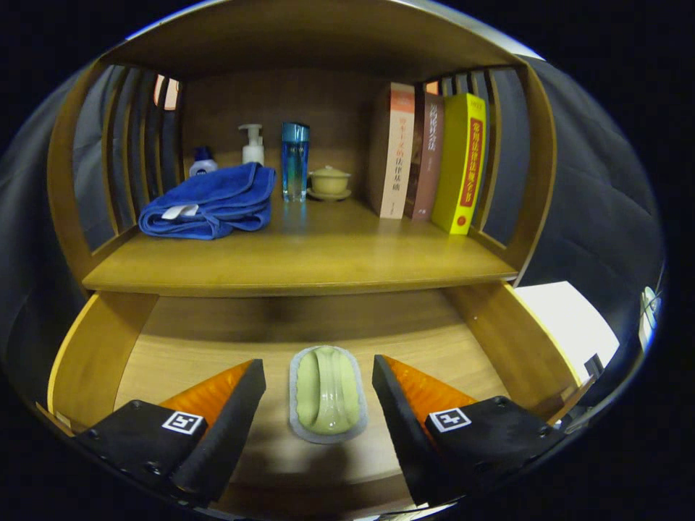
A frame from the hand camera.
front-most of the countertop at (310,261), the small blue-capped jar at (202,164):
the countertop
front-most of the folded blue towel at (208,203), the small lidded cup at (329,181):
the folded blue towel
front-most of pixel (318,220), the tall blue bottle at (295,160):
pixel (318,220)
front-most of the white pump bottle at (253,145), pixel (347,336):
pixel (347,336)
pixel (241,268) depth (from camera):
21.3 cm
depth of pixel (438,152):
34.7 cm
